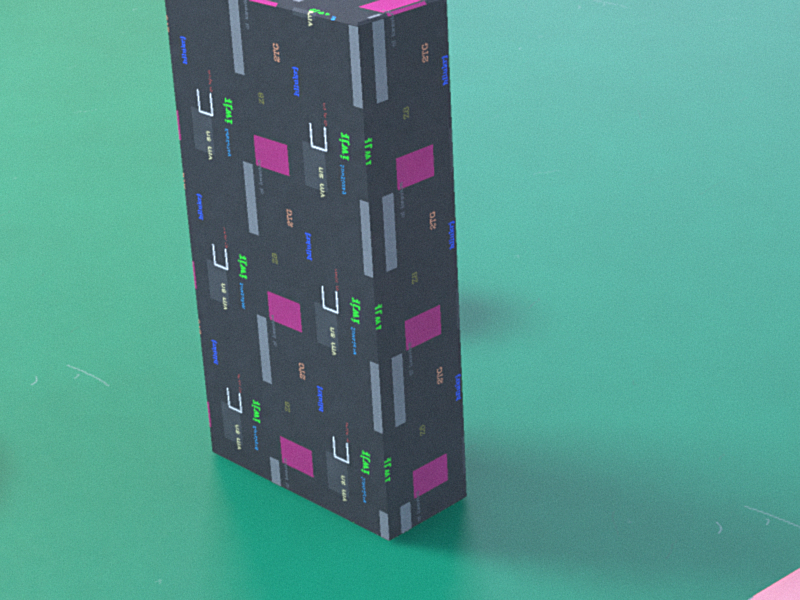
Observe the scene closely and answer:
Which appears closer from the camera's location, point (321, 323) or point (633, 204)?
point (321, 323)

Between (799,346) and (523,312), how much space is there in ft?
0.357

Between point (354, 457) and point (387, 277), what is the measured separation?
0.065 meters

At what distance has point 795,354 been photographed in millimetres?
680

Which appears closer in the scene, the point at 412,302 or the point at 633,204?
the point at 412,302

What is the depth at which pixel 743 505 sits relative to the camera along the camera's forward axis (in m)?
0.585

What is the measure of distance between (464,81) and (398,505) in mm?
463

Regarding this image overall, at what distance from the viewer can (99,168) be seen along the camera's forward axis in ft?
2.954

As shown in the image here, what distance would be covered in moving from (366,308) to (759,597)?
14.1 cm

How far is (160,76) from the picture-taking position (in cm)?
103.3

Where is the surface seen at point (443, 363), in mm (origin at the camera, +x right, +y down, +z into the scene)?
(14, 20, 571)

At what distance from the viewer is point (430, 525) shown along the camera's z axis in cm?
58.4

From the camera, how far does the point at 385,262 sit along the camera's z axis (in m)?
0.539

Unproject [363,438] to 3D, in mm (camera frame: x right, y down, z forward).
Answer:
(-11, 43, 567)

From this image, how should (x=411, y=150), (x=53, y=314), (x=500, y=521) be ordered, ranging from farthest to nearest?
(x=53, y=314) > (x=500, y=521) > (x=411, y=150)

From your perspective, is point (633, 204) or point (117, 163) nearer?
point (633, 204)

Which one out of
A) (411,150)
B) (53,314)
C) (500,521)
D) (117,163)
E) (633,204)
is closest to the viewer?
(411,150)

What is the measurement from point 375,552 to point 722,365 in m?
0.173

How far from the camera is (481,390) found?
666 mm

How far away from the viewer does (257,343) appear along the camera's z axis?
591 mm

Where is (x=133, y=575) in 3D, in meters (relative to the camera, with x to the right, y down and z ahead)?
(-0.082, 0.085, 0.566)

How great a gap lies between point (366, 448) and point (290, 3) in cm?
13.9

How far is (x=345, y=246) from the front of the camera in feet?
1.778
